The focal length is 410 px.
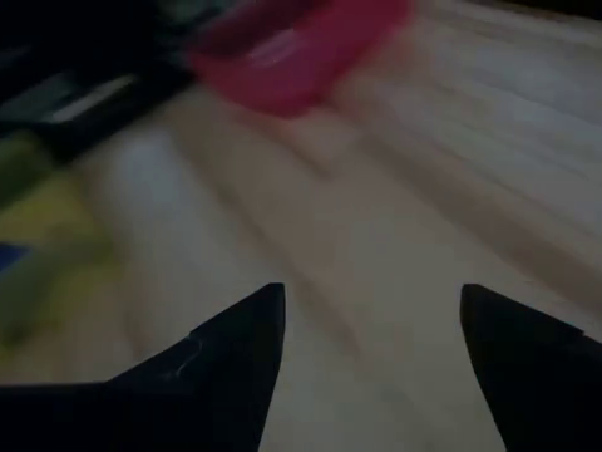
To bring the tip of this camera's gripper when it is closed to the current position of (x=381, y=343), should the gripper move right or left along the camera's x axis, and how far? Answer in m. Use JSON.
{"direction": "right", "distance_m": 0.031}

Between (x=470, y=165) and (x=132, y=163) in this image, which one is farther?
(x=132, y=163)

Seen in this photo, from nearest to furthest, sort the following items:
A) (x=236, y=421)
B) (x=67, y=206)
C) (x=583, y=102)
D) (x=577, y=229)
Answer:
1. (x=236, y=421)
2. (x=577, y=229)
3. (x=583, y=102)
4. (x=67, y=206)

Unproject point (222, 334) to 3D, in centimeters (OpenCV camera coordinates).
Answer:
(-1.4, 1.9, 7.4)

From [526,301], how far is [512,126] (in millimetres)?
166

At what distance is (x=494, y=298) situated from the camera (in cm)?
9.0

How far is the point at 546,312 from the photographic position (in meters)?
0.230

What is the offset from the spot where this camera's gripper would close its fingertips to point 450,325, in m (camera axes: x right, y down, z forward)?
(0.073, 0.043, 0.138)

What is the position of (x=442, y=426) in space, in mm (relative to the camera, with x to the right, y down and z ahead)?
(77, 109, 214)

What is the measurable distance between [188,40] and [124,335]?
1.205 feet

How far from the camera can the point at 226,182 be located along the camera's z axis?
41.7 cm

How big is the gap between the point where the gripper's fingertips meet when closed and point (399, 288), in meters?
0.176

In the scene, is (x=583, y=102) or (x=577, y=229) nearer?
(x=577, y=229)

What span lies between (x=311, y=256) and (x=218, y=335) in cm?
24.7

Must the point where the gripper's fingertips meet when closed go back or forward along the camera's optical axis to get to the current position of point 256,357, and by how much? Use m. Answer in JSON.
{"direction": "back", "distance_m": 0.029}

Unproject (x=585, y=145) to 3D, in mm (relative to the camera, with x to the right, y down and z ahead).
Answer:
(219, -63, 293)

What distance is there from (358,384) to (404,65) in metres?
0.343

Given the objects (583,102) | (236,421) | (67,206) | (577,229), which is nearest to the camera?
(236,421)

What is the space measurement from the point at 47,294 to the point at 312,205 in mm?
257

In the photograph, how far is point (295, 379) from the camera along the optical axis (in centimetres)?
26.1

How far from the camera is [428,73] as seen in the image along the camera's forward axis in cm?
41.6

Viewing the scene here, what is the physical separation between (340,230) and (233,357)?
263mm

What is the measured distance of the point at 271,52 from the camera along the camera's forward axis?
544 millimetres

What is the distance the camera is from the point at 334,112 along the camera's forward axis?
42.9cm

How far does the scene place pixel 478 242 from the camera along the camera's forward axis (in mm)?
274

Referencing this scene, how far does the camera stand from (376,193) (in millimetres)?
337

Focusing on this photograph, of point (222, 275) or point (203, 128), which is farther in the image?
point (203, 128)
